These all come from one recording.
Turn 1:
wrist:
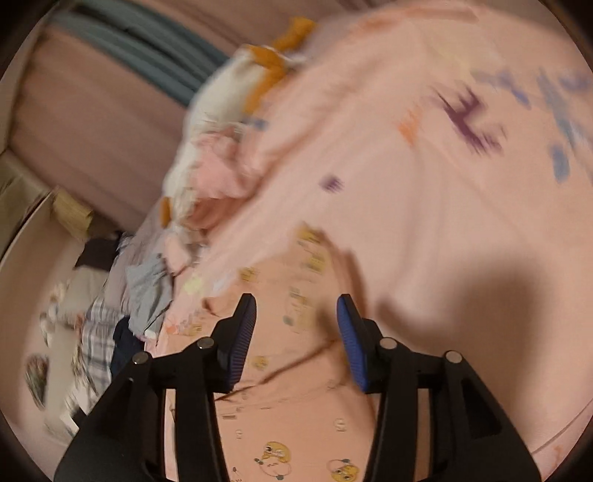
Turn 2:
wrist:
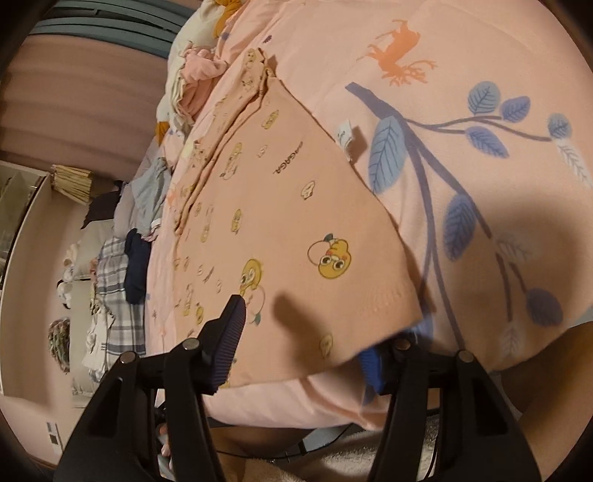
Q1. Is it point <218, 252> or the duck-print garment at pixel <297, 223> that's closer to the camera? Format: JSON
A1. {"value": "duck-print garment at pixel <297, 223>"}

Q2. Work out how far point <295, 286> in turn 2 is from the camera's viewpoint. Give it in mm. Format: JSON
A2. {"value_mm": 129}

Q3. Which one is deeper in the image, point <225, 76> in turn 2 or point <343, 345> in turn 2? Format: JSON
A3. {"value": "point <225, 76> in turn 2"}

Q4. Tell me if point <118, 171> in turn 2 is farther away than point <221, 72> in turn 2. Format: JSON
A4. {"value": true}

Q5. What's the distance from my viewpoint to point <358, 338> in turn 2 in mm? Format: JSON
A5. {"value_mm": 91}

